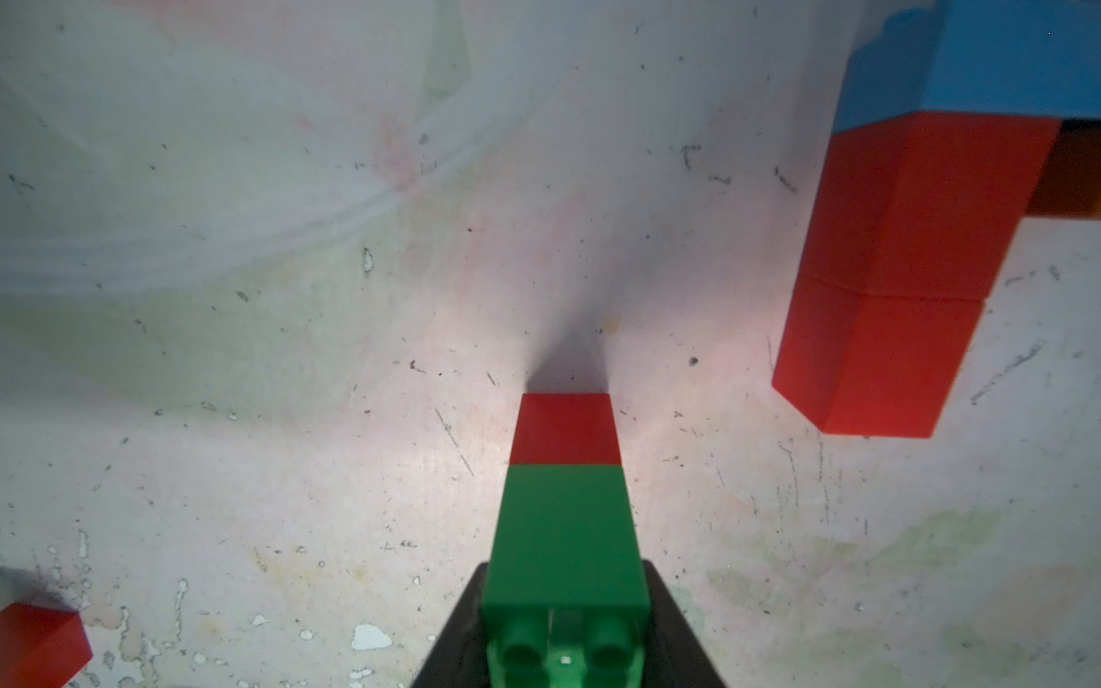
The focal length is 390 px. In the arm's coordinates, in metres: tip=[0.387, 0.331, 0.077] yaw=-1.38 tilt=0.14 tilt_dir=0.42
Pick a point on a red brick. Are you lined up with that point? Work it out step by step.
Red brick: pixel (565, 429)
Where the gripper would land: (563, 438)
Offset right in the picture ≈ 0.001 m
Offset up in the picture ≈ 0.018 m
Picture right, in the arm's axes = (cos(yaw), sin(yaw)) = (cos(-1.38), sin(-1.38)) = (0.190, -0.982)
Picture up, in the arm's axes = (-sin(yaw), cos(yaw)) = (0.982, 0.190)
Move = offset right · picture right + offset up · picture up = 0.001 · (0.190, -0.982) + 0.018 · (0.982, 0.190) = (0.018, 0.002) m
Goal = tip + move = (0.387, 0.331) + (0.018, 0.002) = (0.405, 0.333) m
Distance to move = √(0.018² + 0.002²) = 0.018 m
Lined up (within 0.02 m)? 0.018 < 0.02, so yes
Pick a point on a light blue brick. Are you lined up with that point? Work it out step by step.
Light blue brick: pixel (976, 65)
Where the gripper would land: (563, 438)
Offset right in the picture ≈ 0.092 m
Offset up in the picture ≈ 0.108 m
Picture right, in the arm's axes = (cos(yaw), sin(yaw)) = (cos(-1.38), sin(-1.38)) = (0.190, -0.982)
Picture up, in the arm's axes = (-sin(yaw), cos(yaw)) = (0.982, 0.190)
Move = offset right · picture right + offset up · picture up = 0.092 · (0.190, -0.982) + 0.108 · (0.982, 0.190) = (0.124, -0.070) m
Goal = tip + move = (0.387, 0.331) + (0.124, -0.070) = (0.511, 0.261) m
Distance to move = √(0.124² + (-0.070)²) = 0.142 m
Lined up (within 0.02 m)? 0.142 ≥ 0.02, so no
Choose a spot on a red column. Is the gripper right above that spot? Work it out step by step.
Red column: pixel (894, 269)
Where the gripper would land: (563, 438)
Offset right in the picture ≈ 0.087 m
Offset up in the picture ≈ 0.066 m
Picture right, in the arm's axes = (cos(yaw), sin(yaw)) = (cos(-1.38), sin(-1.38)) = (0.190, -0.982)
Picture up, in the arm's axes = (-sin(yaw), cos(yaw)) = (0.982, 0.190)
Move = offset right · picture right + offset up · picture up = 0.087 · (0.190, -0.982) + 0.066 · (0.982, 0.190) = (0.081, -0.073) m
Goal = tip + move = (0.387, 0.331) + (0.081, -0.073) = (0.468, 0.258) m
Distance to move = √(0.081² + (-0.073)²) = 0.109 m
Lined up (within 0.02 m)? 0.109 ≥ 0.02, so no
